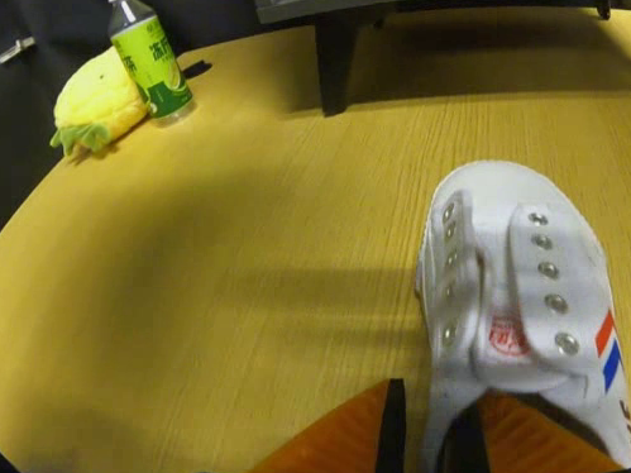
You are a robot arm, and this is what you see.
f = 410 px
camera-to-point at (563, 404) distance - 10 cm
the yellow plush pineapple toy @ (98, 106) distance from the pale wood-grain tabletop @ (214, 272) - 37 cm
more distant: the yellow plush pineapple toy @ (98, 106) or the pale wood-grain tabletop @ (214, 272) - The yellow plush pineapple toy
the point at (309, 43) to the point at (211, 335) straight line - 46 cm
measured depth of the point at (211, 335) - 23 cm
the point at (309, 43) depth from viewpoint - 51 cm
